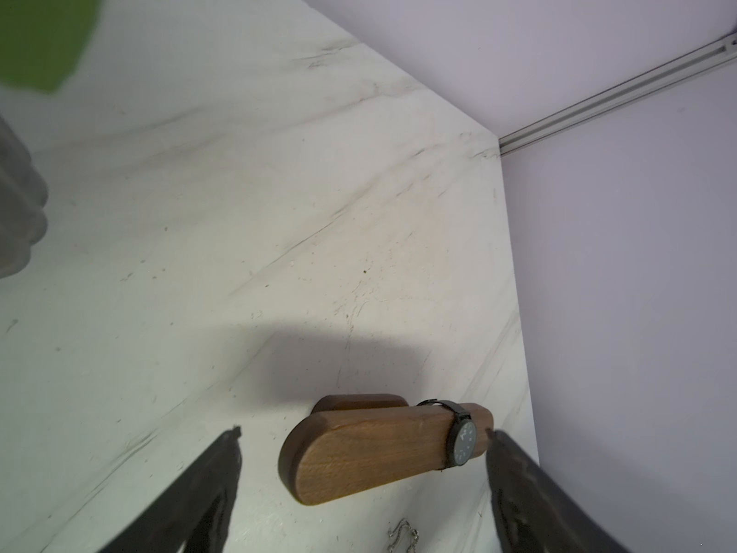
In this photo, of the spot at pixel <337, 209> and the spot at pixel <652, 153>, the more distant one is the spot at pixel <652, 153>.
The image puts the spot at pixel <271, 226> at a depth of 0.284 m.
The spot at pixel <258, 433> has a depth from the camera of 0.254 m.
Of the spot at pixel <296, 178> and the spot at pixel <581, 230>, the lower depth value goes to the spot at pixel <296, 178>.
